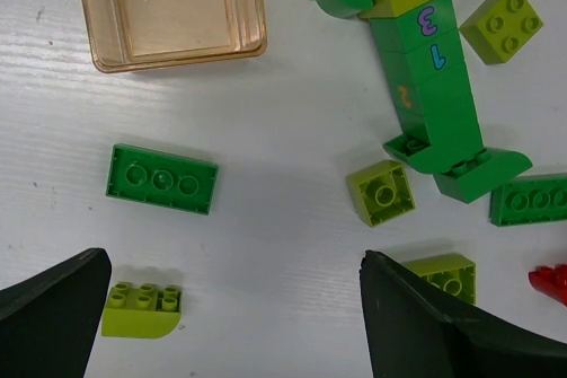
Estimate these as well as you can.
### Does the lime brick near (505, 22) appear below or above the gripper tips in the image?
above

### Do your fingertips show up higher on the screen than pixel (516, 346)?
yes

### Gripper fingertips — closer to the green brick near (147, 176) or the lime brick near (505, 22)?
the green brick

